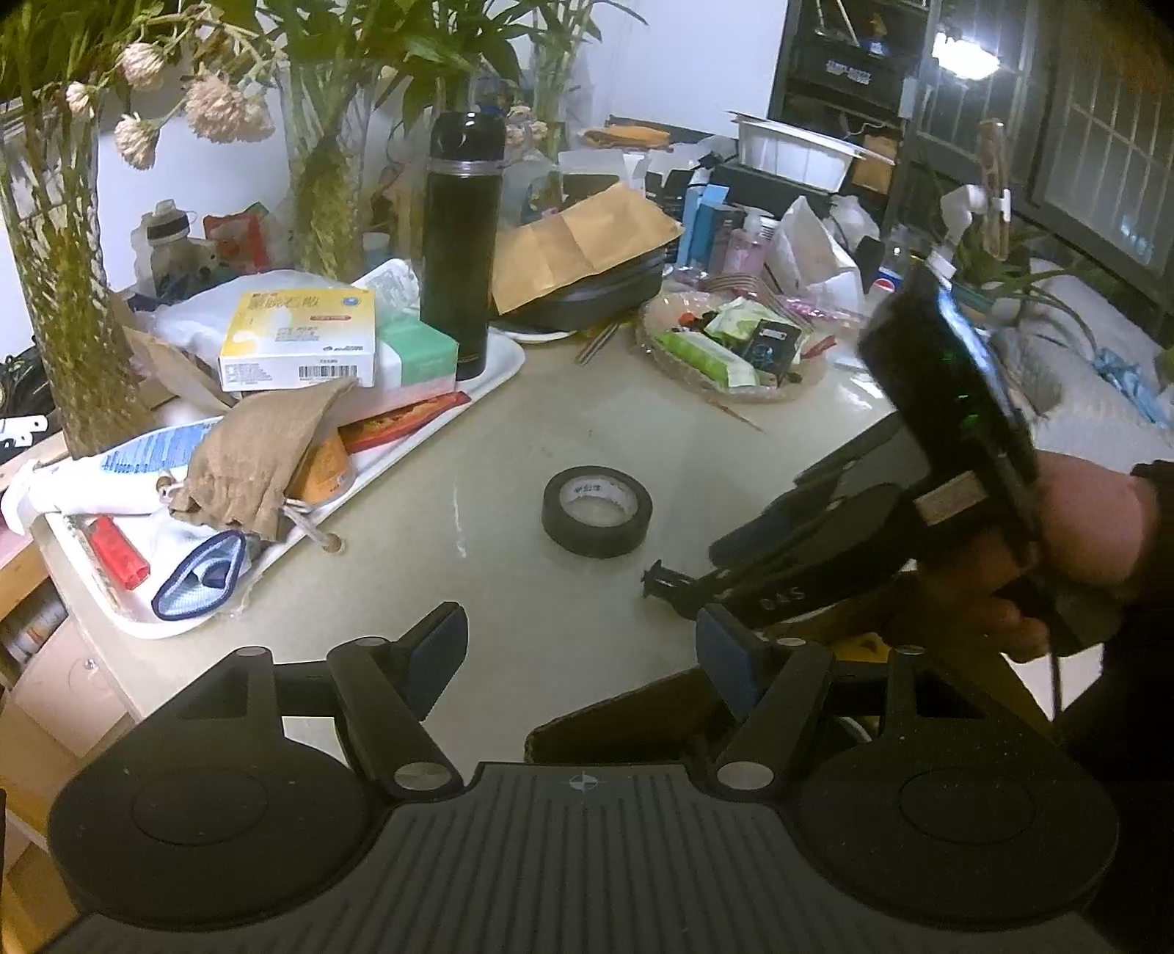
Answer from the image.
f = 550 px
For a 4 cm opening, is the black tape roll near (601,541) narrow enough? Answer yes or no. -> No
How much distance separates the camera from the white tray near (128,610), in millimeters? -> ~232 mm
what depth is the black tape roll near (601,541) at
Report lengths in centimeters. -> ~34.3 cm
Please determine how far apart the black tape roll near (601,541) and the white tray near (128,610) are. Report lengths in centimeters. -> ~30.2 cm
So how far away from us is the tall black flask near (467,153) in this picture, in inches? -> ~14.2 in
